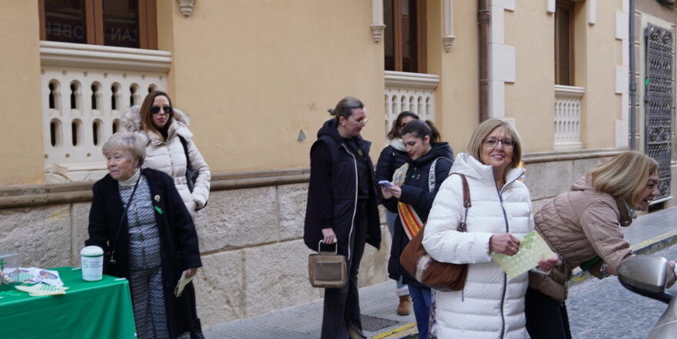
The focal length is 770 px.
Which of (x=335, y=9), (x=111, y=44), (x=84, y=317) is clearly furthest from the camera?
(x=335, y=9)

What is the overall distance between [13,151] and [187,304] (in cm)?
167

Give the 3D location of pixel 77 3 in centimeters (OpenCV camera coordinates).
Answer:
(-205, -130, 603)

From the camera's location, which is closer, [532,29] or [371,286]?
[371,286]

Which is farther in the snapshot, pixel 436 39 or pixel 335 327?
pixel 436 39

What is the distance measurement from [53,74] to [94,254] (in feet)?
6.80

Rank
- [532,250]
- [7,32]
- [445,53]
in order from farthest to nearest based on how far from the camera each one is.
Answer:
[445,53], [7,32], [532,250]

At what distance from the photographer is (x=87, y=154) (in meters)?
5.91

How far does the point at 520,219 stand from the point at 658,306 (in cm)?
493

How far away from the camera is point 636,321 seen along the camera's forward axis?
6.96 m

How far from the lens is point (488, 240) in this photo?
323 centimetres

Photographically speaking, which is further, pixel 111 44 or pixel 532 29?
pixel 532 29

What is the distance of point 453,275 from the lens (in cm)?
331

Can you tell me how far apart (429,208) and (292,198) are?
2444 mm

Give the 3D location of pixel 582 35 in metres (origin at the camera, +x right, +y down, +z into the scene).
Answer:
(4.22, -2.31, 13.65)

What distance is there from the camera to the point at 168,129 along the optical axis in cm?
533

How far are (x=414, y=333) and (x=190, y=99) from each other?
2662mm

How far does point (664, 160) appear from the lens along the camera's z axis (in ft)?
54.2

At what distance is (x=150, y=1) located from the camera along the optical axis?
6.54 meters

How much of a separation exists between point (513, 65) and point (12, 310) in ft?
28.5

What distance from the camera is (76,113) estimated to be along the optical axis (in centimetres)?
583

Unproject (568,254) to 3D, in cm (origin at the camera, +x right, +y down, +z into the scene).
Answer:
(108, 40, 367)

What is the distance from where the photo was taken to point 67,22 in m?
5.94
